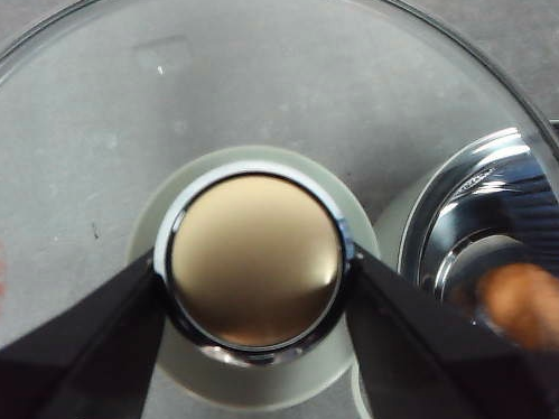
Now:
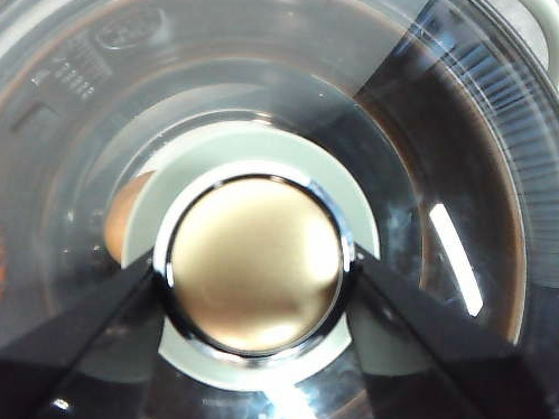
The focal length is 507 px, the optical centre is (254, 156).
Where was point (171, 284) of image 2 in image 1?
moved
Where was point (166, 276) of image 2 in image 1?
moved
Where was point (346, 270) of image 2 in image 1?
moved
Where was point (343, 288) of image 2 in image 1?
moved
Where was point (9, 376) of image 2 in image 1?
on the gripper
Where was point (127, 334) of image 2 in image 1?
on the gripper
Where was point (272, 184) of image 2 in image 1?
moved
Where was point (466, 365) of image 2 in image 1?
on the gripper
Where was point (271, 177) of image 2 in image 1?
moved
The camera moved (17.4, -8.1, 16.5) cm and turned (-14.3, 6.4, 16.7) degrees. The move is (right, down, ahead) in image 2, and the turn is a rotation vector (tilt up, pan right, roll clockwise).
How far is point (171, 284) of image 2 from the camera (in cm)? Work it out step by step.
In image 1: it moved, so can't triangulate
Depth ≈ 11.7 cm
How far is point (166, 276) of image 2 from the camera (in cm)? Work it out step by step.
In image 1: it moved, so can't triangulate
Depth ≈ 11.8 cm
